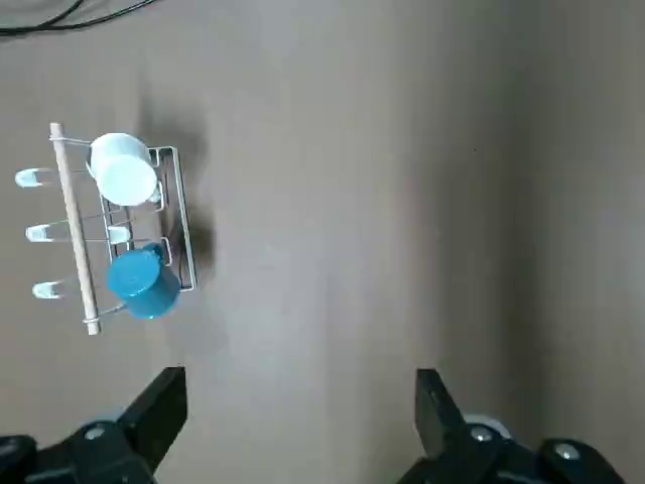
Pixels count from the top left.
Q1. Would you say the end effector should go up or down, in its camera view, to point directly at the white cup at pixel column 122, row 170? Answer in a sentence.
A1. To aim directly at the white cup at pixel column 122, row 170, the end effector must shift, in its own camera frame, up.

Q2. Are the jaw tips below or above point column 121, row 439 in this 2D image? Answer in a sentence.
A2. The jaw tips appear above point column 121, row 439 in the 2D image.

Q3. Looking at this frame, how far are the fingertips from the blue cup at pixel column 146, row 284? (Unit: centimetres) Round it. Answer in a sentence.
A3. The gap from the gripper tips to the blue cup at pixel column 146, row 284 is around 38 cm.

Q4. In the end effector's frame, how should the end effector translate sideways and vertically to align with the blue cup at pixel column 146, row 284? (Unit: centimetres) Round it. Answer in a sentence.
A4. Move the gripper 21 cm to the left and 4 cm down.

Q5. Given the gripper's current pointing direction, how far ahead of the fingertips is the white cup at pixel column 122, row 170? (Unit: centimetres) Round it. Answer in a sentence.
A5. The remaining forward travel before the fingers are even with the white cup at pixel column 122, row 170 is 31 cm.

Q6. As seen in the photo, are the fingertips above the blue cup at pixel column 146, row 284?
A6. No.

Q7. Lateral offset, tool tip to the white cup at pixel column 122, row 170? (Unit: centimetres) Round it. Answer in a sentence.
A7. The lateral offset of the white cup at pixel column 122, row 170 from the gripper fingertips is 23 cm to the left.

